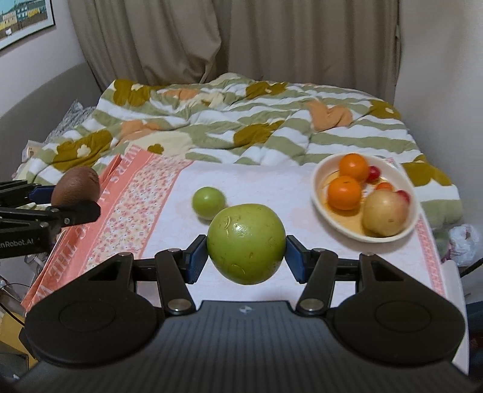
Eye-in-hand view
To put the bowl at pixel <349, 219> dead centre, is aiming the camera a bit more to the left the correct fix? Return JSON.
Answer: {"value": "no"}
Imagine wiping the image blank with a sideways stroke beginning at the left border. Does the bowl at pixel <349, 219> vanish ahead of the centre point? Return JSON.
Answer: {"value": "no"}
